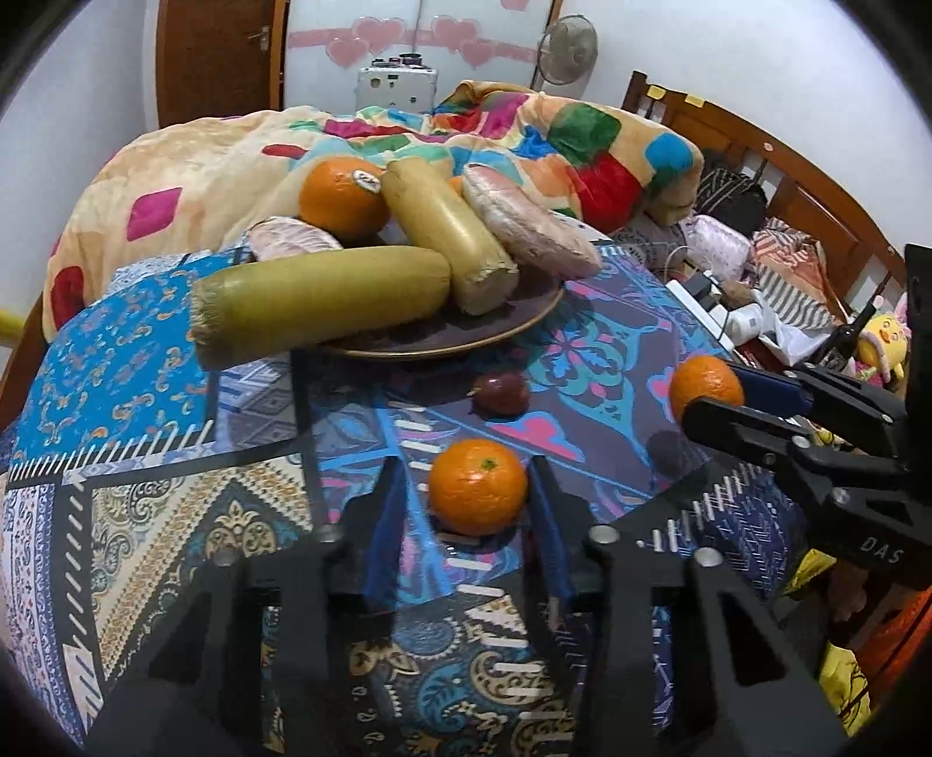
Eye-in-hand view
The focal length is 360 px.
Told to pick the object farther right in the photo, which should the robot choose: the small orange at (x=478, y=495) or the bigger orange at (x=706, y=388)?
Answer:
the bigger orange
From the camera's view, which side of the dark plum-like fruit at (x=501, y=393) should you push, left or right, to slide it toward the bigger orange at (x=706, y=388)?
Answer:
left
